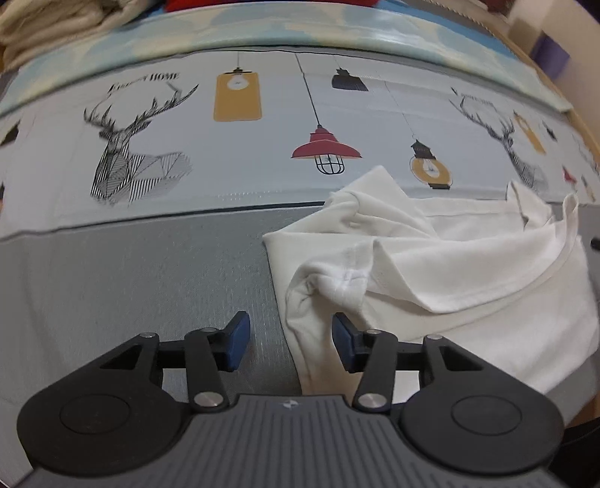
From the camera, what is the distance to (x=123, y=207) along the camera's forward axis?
24.5 cm

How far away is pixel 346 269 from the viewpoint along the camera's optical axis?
0.17 m

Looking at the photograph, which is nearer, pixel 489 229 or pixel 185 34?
pixel 489 229

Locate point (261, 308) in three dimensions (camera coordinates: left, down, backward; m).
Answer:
(0.026, 0.047, -0.223)

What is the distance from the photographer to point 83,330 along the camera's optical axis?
19.4 centimetres

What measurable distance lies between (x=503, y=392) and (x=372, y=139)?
32.0cm

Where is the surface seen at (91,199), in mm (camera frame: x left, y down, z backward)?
(220, -56, -245)

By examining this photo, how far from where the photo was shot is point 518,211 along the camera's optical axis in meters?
0.30

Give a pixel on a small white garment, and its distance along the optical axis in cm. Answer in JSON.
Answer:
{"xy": [450, 270], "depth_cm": 19.3}

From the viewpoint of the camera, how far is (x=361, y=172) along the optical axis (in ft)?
0.95

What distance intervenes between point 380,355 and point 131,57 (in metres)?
0.56

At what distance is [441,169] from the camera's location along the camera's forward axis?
1.015ft

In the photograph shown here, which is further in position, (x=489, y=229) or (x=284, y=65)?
(x=284, y=65)

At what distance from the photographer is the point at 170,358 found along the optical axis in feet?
0.29

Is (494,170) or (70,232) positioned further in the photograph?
(494,170)

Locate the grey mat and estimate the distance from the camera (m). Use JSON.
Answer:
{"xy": [131, 285], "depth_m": 0.217}

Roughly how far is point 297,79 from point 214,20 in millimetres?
302

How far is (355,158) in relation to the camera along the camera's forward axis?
0.30 m

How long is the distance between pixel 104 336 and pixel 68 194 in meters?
0.18
